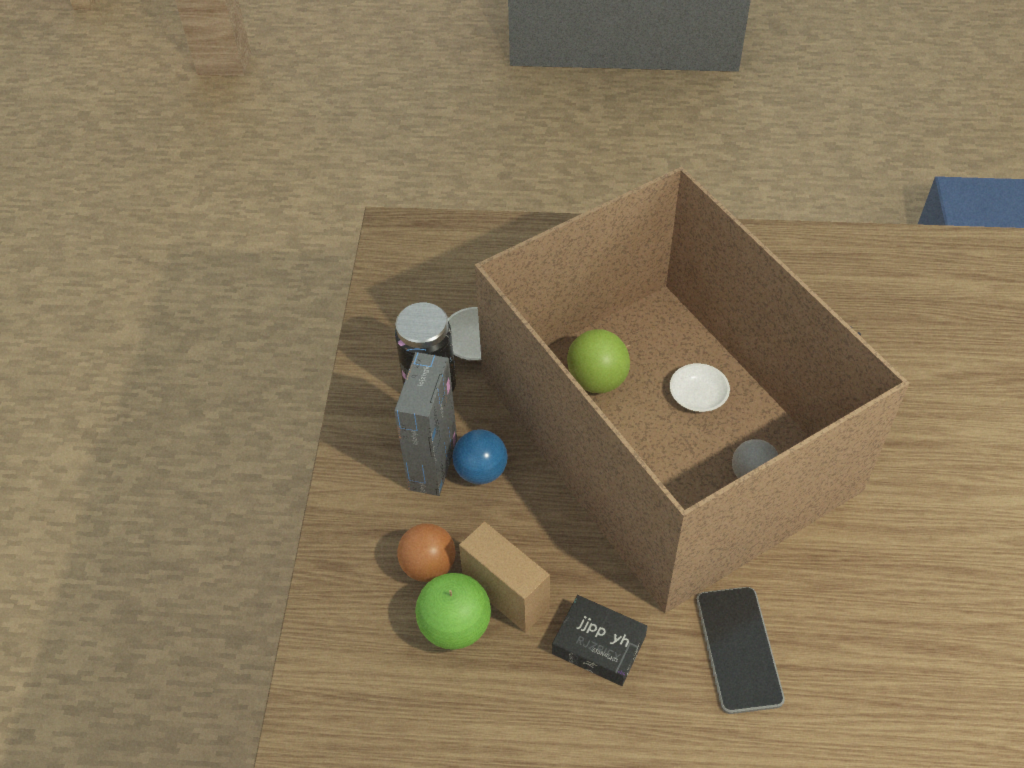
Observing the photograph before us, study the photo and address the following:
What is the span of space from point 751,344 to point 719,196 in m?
1.456

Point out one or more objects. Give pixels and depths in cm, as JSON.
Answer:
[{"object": "bowl", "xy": [699, 387], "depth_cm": 150.2}, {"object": "phone", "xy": [739, 650], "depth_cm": 128.5}]

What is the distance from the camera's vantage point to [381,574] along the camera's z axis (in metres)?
1.359

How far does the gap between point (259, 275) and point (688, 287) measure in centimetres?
145.0

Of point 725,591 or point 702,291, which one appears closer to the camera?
point 725,591

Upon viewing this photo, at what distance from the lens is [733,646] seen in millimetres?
1288

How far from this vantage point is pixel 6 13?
3.370m

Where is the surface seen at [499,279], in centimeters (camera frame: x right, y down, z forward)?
(-1.5, -12.5, 138.9)

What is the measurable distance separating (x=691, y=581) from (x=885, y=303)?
0.541m

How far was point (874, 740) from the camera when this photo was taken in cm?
123.0

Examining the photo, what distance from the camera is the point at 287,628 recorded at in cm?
132.1

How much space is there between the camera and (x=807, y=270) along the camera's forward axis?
1.628 meters

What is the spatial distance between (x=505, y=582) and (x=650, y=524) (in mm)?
169

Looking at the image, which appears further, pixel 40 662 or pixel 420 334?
pixel 40 662

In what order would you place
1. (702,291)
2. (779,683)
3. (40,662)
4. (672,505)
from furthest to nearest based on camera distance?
(40,662) → (702,291) → (779,683) → (672,505)

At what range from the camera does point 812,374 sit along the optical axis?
4.548ft

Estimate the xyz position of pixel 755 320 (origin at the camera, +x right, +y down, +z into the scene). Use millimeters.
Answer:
(303, -79, 1445)

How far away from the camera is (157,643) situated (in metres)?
2.187
